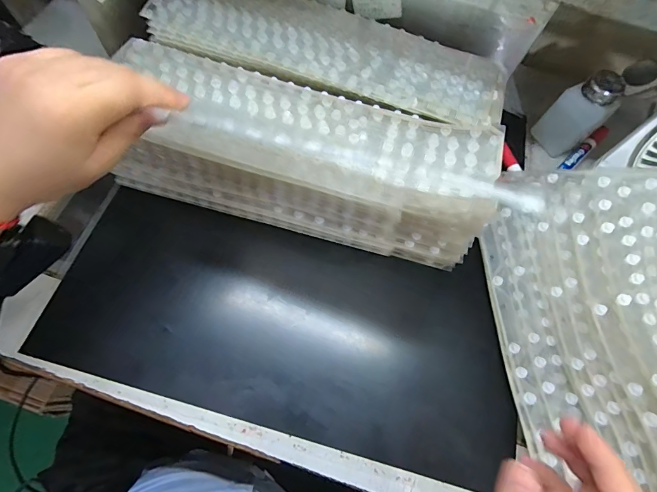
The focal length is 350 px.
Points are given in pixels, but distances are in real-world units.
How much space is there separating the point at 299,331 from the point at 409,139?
229 mm

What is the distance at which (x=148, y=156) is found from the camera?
403 millimetres

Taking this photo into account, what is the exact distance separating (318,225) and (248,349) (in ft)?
0.497

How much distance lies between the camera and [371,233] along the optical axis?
39.5 centimetres

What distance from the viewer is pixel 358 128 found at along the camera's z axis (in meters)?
0.365

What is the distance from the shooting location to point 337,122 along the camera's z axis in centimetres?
36.7

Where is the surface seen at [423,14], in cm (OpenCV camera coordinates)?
(11.9, -28.8, 44.2)

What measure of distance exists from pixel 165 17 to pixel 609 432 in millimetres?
619

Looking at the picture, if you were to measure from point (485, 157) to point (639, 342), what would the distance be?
0.701 ft

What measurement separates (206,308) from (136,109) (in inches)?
8.44

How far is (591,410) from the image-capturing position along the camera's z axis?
321 mm

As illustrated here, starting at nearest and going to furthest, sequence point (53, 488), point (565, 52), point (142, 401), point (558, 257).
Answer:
point (142, 401)
point (558, 257)
point (53, 488)
point (565, 52)

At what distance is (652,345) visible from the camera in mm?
311

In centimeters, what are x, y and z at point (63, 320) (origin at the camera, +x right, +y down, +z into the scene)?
(-26.9, 7.6, 36.0)

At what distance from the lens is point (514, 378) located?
1.155ft

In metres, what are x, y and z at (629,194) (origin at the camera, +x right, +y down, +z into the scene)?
(0.303, -0.052, 0.357)

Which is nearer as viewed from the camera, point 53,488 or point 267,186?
point 267,186

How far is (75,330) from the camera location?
356 mm

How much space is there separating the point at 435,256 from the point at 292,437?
23.4cm

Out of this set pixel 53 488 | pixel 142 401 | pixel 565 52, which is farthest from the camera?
pixel 565 52

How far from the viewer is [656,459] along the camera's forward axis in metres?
0.279

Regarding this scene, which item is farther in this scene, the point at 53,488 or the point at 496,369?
the point at 53,488

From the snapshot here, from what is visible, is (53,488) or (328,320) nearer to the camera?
(328,320)
